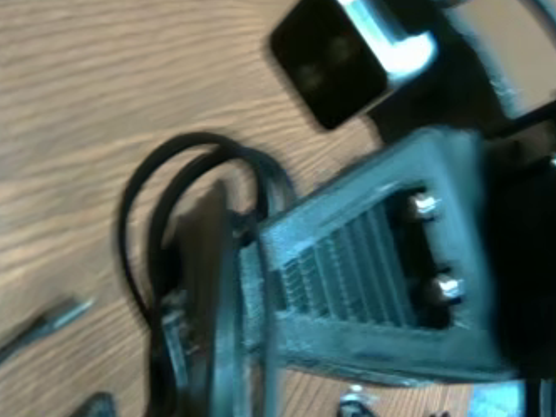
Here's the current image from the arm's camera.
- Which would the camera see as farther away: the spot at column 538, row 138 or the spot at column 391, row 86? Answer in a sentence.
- Looking at the spot at column 538, row 138 and the spot at column 391, row 86, the one further back is the spot at column 391, row 86.
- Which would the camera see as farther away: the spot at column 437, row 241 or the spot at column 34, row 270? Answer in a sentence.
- Looking at the spot at column 437, row 241 and the spot at column 34, row 270, the one further back is the spot at column 34, row 270.
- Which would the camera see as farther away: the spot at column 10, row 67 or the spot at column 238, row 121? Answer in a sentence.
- Looking at the spot at column 10, row 67 and the spot at column 238, row 121, the one further back is the spot at column 238, row 121.
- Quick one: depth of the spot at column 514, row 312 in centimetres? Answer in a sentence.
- The spot at column 514, row 312 is at a depth of 14 centimetres.
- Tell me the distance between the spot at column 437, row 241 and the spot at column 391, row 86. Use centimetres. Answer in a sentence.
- The spot at column 437, row 241 and the spot at column 391, row 86 sit about 6 centimetres from each other.
